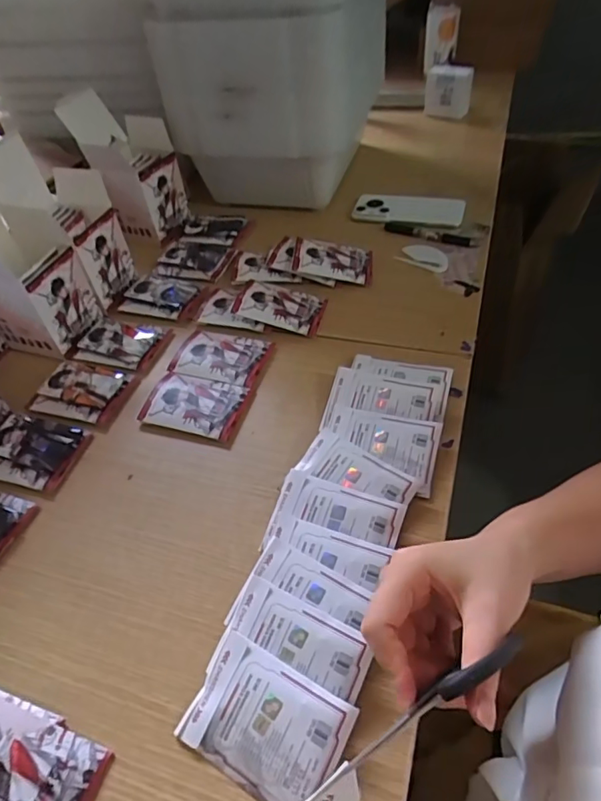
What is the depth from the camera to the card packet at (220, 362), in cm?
57.7
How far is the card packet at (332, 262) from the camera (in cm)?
65.7
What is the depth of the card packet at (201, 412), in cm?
53.3
